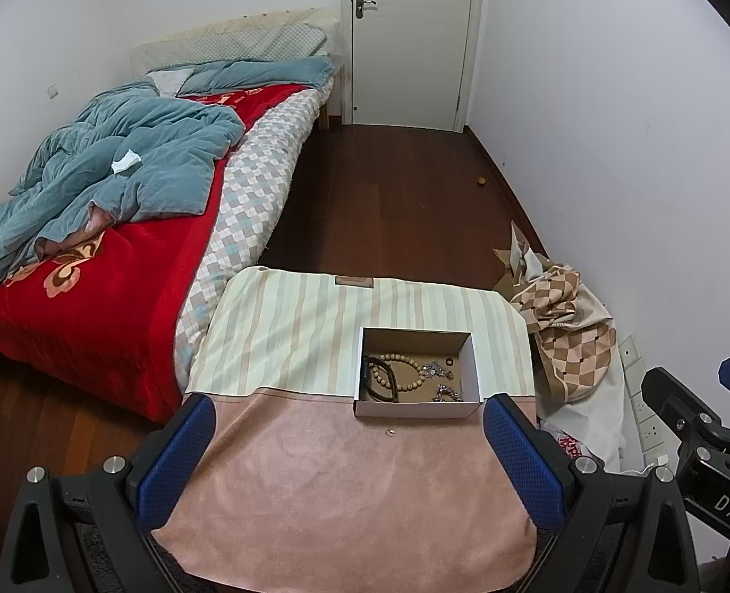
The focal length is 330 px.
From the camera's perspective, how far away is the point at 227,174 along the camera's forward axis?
81.5 centimetres

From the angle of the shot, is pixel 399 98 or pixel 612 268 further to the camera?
pixel 399 98

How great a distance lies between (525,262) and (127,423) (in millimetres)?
1450

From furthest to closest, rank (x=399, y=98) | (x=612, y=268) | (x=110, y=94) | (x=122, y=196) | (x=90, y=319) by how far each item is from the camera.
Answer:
(x=399, y=98)
(x=110, y=94)
(x=612, y=268)
(x=122, y=196)
(x=90, y=319)

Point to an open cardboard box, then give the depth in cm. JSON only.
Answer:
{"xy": [418, 406], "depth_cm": 42.9}

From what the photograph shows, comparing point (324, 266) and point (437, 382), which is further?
point (324, 266)

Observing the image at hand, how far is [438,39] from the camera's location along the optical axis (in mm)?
1673

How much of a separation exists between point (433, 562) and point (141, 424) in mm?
934

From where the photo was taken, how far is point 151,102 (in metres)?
0.818

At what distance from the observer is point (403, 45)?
173.2cm

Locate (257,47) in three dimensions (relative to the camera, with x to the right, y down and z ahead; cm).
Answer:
(-67.6, -164.4, 159.4)

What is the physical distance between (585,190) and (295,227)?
1.230 meters

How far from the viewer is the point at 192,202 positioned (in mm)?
678

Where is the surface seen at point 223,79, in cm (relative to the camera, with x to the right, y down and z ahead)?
(-82.4, -130.9, 150.0)

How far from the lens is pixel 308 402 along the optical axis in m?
0.482

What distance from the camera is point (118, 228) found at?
653 mm

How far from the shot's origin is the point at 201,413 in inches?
3.81

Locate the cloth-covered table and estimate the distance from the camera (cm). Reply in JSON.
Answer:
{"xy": [346, 498], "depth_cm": 39.2}

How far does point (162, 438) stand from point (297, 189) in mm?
1685
